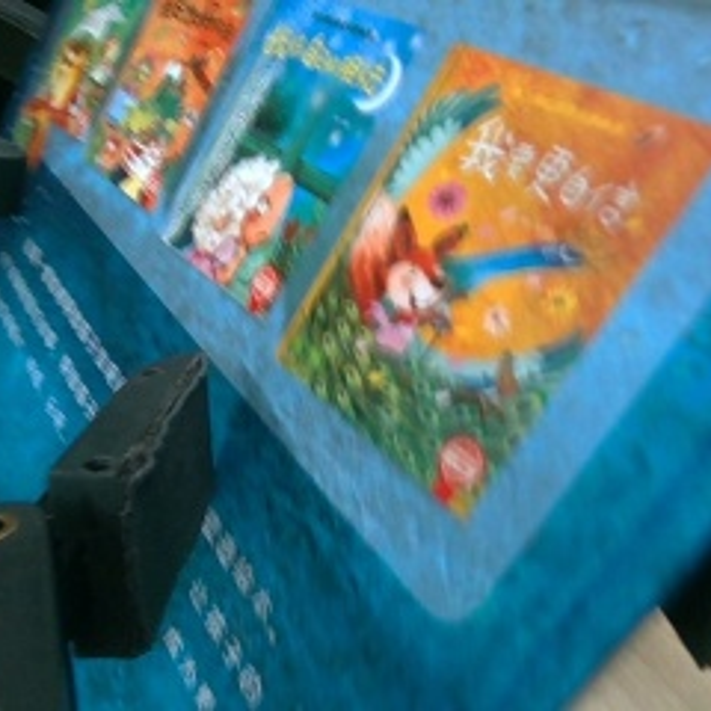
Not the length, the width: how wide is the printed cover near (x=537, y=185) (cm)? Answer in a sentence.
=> The physical width of the printed cover near (x=537, y=185) comes out to 5.9 centimetres.
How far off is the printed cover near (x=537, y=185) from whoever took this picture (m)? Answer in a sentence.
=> The estimated depth of the printed cover near (x=537, y=185) from the camera is 0.093 metres.
